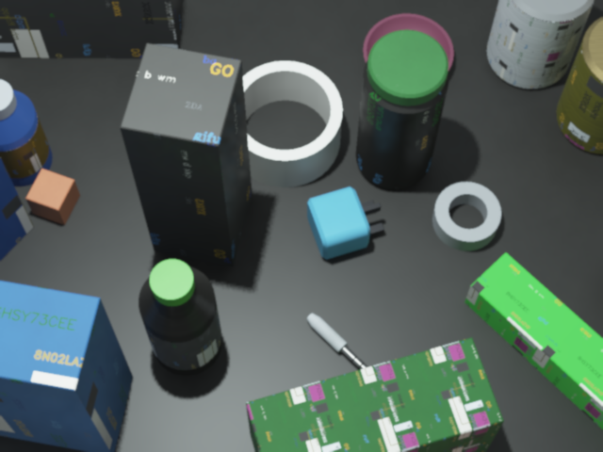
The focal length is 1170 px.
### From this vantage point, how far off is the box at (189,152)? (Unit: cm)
About 78.5 centimeters

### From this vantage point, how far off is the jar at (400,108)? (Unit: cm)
About 86.4 centimeters

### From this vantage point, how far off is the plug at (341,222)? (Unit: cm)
About 93.1 centimeters

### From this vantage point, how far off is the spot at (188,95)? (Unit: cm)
About 78.4 centimeters

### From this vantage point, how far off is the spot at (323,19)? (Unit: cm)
About 105.8 centimeters

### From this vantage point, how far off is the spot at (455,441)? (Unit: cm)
About 82.3 centimeters

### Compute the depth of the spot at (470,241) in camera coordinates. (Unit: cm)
About 94.4 centimeters

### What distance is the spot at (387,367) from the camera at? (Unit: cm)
About 82.7 centimeters

